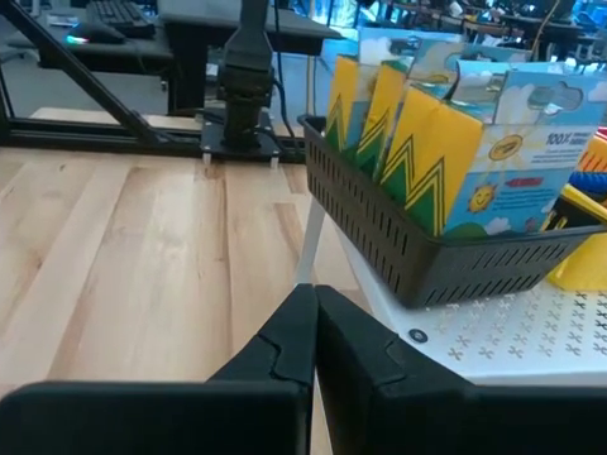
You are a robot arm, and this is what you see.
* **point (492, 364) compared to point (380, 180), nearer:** point (492, 364)
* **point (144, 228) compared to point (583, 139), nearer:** point (583, 139)
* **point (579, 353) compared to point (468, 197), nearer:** point (468, 197)
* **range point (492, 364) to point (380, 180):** 0.104 metres
